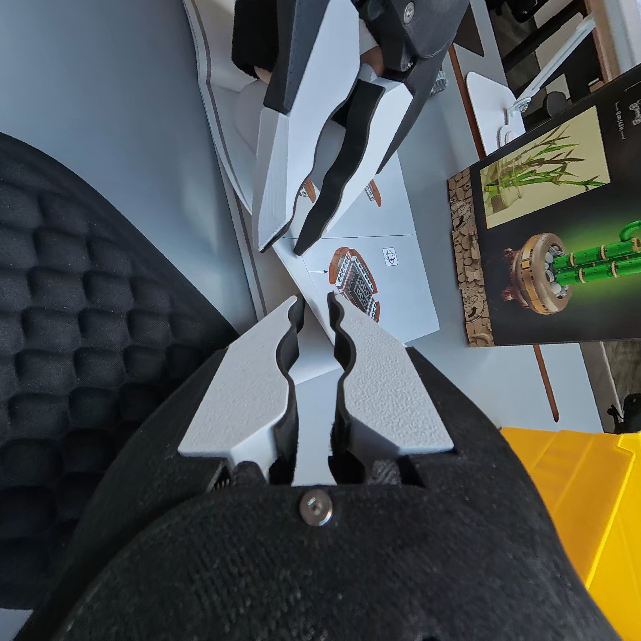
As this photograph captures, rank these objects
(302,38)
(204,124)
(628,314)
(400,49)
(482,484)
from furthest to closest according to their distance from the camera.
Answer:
1. (628,314)
2. (204,124)
3. (400,49)
4. (302,38)
5. (482,484)

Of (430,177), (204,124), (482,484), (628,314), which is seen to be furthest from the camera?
(430,177)

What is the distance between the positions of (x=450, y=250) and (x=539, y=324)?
10.9 cm

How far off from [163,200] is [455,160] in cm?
32.6

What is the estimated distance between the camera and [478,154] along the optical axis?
14.18 inches

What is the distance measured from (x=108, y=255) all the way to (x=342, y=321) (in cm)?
10.4

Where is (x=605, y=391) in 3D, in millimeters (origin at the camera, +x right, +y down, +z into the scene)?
(2868, 715, 2710)

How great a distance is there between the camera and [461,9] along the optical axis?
0.399ft

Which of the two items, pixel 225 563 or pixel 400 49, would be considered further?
pixel 400 49

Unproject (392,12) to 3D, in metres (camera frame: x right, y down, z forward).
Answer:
(0.028, -0.120, 0.105)

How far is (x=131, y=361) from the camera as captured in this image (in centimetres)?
11.6

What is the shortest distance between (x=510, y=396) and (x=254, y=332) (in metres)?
0.342

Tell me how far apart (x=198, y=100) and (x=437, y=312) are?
0.820 feet

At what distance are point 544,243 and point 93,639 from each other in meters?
0.313

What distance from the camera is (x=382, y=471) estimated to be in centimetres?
5.9

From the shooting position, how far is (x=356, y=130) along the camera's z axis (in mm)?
139

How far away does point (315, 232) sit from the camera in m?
0.162

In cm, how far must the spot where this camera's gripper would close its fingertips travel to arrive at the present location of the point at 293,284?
3.6

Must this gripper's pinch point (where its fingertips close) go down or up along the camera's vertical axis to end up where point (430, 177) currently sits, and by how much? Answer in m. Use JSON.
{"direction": "up", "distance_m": 0.140}

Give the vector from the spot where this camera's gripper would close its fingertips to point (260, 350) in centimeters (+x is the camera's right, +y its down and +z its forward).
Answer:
(-2.0, 2.4, -5.8)

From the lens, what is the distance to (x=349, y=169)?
147 mm

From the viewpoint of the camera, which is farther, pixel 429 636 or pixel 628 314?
pixel 628 314

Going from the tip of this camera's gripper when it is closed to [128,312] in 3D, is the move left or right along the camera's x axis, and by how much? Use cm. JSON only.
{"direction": "left", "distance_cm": 8.2}

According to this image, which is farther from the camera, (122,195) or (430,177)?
(430,177)

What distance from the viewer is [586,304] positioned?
208 millimetres

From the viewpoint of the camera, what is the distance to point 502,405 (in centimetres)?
30.9

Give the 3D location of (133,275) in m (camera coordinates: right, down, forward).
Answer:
(-0.083, -0.020, 0.119)
